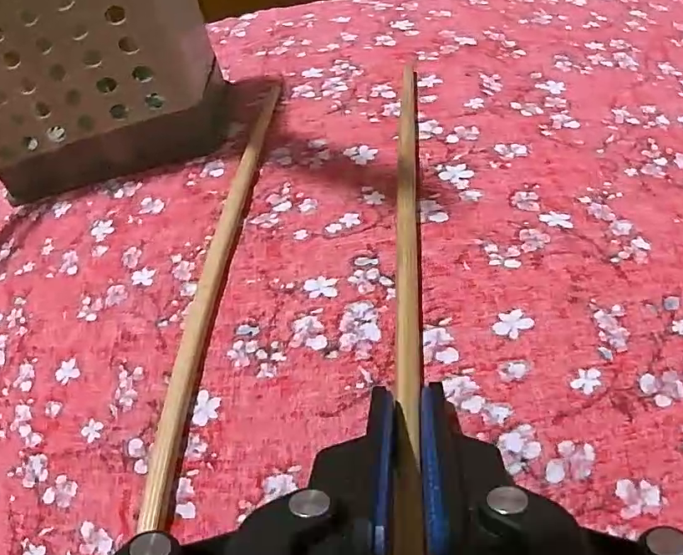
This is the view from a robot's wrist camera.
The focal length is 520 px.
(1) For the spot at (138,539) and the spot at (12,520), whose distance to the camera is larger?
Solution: spot at (12,520)
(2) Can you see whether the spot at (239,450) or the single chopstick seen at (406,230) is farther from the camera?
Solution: single chopstick seen at (406,230)
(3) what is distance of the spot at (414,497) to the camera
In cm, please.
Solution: 11.2
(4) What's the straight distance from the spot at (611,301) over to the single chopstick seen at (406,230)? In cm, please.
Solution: 6.8
